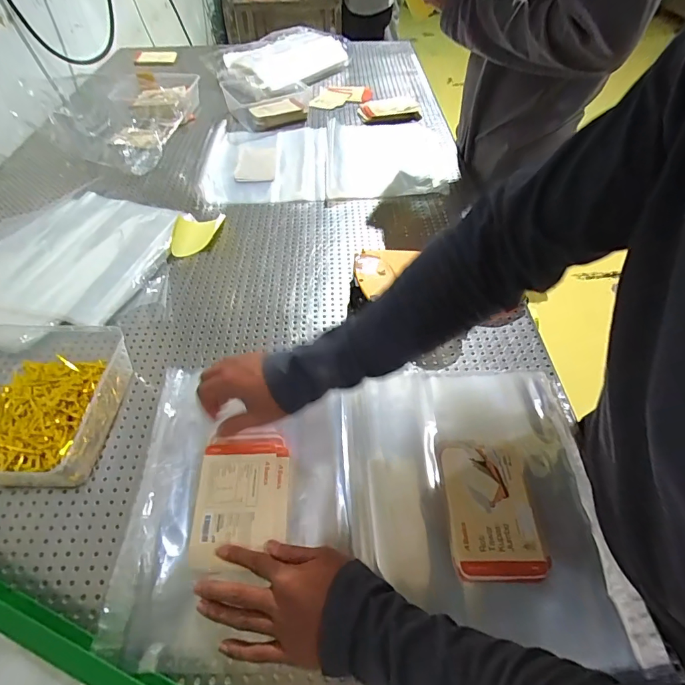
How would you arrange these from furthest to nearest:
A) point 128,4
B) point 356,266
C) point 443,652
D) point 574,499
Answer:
point 128,4 > point 356,266 > point 574,499 > point 443,652

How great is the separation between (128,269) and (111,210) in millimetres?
166

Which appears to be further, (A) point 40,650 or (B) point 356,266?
(B) point 356,266

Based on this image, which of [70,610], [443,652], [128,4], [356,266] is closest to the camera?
[443,652]

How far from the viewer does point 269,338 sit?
0.604 metres

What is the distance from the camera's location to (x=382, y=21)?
2.208 metres

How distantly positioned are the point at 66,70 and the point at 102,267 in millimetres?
748

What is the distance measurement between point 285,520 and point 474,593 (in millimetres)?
203

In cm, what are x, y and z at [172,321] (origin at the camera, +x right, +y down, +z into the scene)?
(-26.3, -3.2, 62.8)

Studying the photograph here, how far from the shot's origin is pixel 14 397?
1.703 ft

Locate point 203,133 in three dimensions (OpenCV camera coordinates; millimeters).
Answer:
(-344, -518, 1003)

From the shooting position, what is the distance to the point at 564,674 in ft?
0.840

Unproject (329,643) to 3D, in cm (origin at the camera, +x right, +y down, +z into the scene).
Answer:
(-1.1, 25.3, 34.6)

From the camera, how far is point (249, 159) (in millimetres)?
957

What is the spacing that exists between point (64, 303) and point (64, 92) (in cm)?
76.9

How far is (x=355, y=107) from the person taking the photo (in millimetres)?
1133

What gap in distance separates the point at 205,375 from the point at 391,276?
0.306 meters

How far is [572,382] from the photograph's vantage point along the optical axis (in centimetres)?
56.1

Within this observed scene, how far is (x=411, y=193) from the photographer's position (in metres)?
0.837

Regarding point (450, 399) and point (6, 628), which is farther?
point (450, 399)

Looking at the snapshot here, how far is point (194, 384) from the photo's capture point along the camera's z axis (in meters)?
0.531

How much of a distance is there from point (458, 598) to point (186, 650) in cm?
25.9

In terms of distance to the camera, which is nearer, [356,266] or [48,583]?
[48,583]
